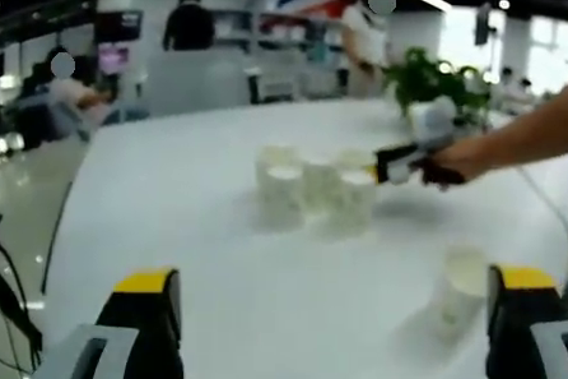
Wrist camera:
Looking through the camera, the white paper cup located at [280, 204] is about 38 centimeters away.
Looking through the camera, the leafy green plant is about 80 centimeters away.
The white paper cup located at [280, 204] is roughly 6 centimeters across.
The true length of the white paper cup located at [280, 204], not its pixel size, is 9 centimeters.
